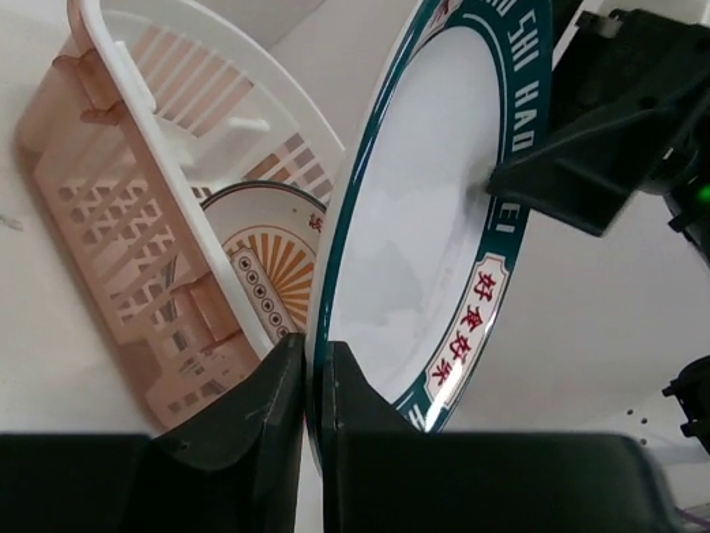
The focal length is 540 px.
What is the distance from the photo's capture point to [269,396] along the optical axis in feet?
0.32

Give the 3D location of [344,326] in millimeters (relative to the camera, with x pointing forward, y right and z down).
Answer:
(177, -4, 20)

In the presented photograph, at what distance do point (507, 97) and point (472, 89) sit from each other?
3.4 centimetres

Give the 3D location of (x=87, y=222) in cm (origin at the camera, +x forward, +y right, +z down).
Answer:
(41.7, -21.2, -3.5)

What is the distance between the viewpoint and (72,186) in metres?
0.42

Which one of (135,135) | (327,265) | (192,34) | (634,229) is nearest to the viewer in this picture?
(327,265)

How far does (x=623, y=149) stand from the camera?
0.26 m

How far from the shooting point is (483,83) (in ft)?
0.72

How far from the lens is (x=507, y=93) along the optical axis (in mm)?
238

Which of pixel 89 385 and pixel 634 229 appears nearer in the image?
pixel 89 385

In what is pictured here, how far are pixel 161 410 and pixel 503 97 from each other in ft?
1.12

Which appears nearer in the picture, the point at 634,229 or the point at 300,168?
the point at 300,168

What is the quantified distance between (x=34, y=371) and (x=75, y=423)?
0.05 m

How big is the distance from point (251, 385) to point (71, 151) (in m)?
0.38

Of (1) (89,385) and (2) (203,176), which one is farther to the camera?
(2) (203,176)

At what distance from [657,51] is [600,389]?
70.3 cm

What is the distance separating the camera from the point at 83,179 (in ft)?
1.33

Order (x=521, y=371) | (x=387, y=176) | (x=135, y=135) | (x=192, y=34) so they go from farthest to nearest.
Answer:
(x=521, y=371), (x=192, y=34), (x=135, y=135), (x=387, y=176)

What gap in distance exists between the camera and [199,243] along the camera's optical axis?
0.34 meters

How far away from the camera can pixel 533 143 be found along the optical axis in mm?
255

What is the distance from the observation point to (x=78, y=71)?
357 mm

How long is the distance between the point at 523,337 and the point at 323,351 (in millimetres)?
811

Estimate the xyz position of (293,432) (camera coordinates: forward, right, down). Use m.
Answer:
(0.103, -0.012, 0.032)
